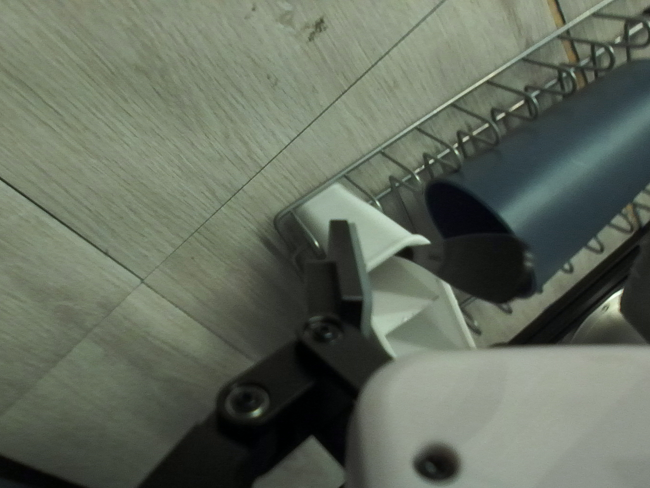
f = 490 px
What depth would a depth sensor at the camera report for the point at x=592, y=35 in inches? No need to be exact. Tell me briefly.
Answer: About 14in.
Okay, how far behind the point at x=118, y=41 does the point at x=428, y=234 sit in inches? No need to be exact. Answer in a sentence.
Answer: That's about 5in.
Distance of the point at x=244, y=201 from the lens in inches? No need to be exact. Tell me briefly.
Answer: Estimated at 12in.
